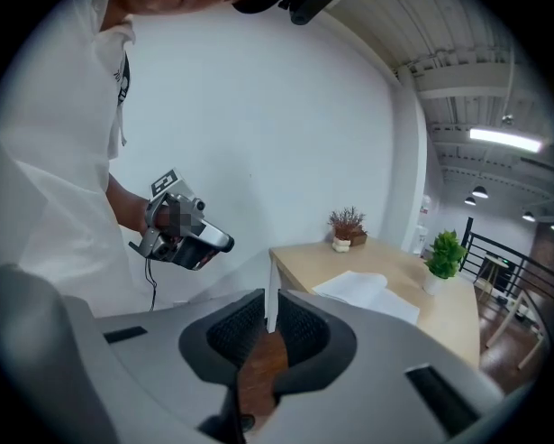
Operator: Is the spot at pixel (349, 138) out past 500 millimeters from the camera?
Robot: yes
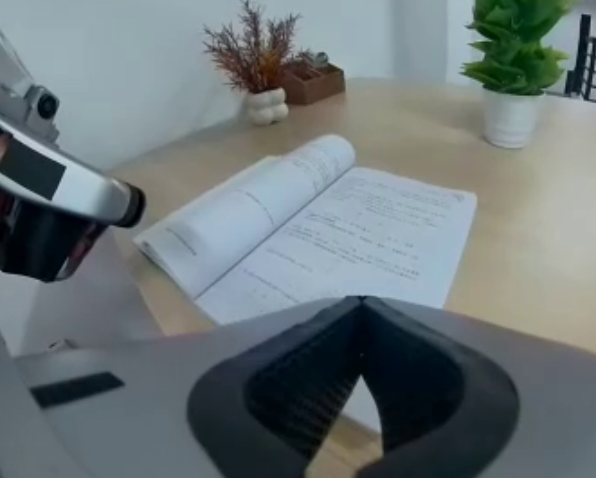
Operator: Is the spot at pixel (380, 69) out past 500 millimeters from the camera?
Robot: yes
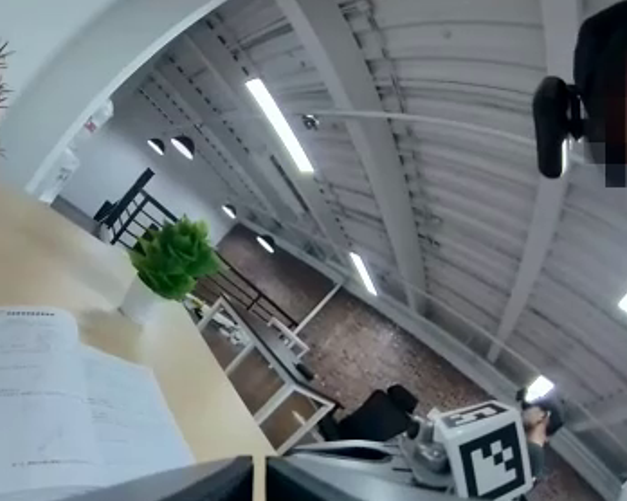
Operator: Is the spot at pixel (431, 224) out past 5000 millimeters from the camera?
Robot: no
